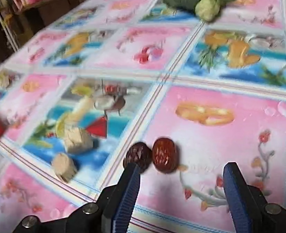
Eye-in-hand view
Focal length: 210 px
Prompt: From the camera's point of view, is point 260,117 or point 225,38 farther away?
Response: point 225,38

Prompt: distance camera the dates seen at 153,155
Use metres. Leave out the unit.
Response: 0.155

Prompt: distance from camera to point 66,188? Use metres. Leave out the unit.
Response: 0.171

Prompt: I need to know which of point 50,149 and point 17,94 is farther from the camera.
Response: point 17,94

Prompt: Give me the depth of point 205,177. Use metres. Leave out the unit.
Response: 0.144

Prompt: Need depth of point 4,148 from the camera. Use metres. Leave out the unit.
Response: 0.234

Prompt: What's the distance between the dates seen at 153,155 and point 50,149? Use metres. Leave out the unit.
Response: 0.120

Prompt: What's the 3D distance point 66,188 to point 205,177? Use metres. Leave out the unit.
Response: 0.117

